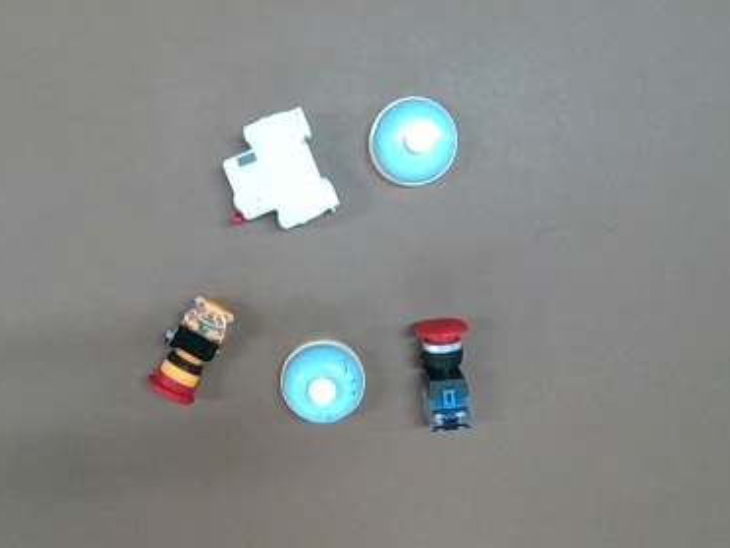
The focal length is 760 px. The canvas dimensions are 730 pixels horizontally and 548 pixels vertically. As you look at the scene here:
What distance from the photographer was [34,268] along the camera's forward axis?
561 millimetres

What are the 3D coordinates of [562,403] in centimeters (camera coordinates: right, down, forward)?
(15.2, 10.1, 59.7)

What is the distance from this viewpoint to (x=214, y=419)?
0.581m

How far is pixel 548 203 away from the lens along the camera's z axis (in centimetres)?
58.0

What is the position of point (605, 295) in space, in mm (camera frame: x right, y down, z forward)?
(181, 17, 590)

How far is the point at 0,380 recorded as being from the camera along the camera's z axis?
56.7 centimetres

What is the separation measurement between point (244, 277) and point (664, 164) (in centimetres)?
32.4

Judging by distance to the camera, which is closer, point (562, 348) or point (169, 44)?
point (169, 44)

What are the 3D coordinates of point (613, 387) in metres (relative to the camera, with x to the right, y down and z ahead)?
(0.190, 0.088, 0.598)

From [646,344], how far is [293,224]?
286 millimetres

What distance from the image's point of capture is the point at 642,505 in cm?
60.9

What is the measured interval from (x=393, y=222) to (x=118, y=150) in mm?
212

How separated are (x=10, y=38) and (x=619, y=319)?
50.1 centimetres

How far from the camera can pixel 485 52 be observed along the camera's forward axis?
22.32 inches

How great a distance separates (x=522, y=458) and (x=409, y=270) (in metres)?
0.174

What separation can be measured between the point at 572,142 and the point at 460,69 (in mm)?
99

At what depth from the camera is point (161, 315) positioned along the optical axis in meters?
0.570

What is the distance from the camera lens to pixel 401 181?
553 millimetres

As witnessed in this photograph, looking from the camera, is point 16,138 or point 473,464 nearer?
point 16,138

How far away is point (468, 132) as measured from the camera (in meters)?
0.572
